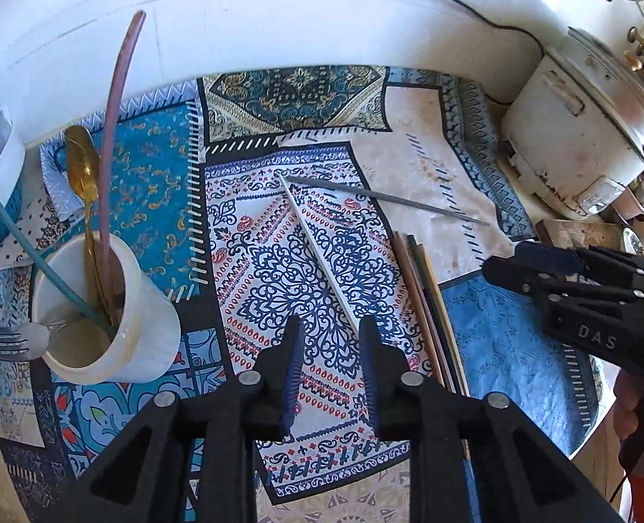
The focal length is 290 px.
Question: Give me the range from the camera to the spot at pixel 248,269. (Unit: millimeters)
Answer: Around 237 mm.

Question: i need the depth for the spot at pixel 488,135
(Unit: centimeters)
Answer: Around 33.8 cm.

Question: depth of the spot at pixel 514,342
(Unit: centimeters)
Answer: Around 24.5 cm.

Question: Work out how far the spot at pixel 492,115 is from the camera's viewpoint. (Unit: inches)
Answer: Around 14.3 in.

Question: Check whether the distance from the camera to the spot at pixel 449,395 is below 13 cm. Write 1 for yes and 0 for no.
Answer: 1

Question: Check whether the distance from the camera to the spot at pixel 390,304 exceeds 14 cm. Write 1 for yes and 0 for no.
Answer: 1

